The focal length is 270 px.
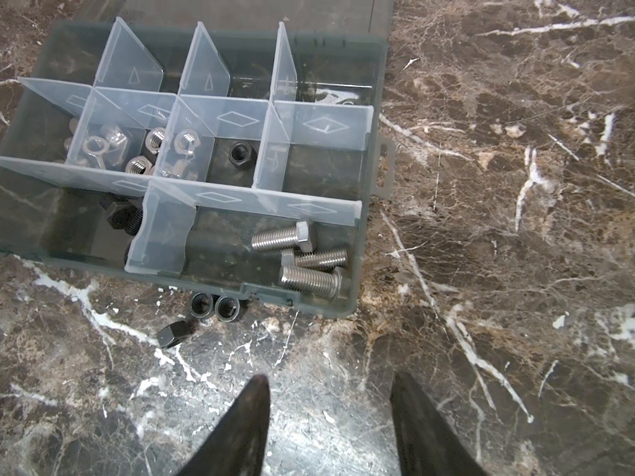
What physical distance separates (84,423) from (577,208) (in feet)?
1.380

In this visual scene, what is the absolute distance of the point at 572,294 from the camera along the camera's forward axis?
189 millimetres

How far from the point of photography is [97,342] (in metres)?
0.236

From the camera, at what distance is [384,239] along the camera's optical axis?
0.217 metres

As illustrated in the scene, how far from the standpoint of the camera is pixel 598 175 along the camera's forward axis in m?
0.202

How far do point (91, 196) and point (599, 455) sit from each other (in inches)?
17.51

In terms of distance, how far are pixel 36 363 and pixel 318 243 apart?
0.841 feet

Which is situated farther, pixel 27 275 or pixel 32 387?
pixel 27 275

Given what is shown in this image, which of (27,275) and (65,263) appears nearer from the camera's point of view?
(65,263)

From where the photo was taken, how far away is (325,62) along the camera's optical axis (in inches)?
8.88

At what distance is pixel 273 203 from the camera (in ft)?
0.643

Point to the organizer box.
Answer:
[54,252]

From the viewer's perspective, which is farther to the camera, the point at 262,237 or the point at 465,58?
the point at 465,58

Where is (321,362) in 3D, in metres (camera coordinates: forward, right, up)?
(0.206, 0.004, -0.089)

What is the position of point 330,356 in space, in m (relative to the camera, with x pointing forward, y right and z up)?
(0.206, 0.010, -0.085)

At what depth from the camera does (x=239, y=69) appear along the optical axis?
0.255m

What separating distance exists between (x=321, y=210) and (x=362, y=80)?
0.414 ft

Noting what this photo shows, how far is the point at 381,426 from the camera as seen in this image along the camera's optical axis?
0.191 m
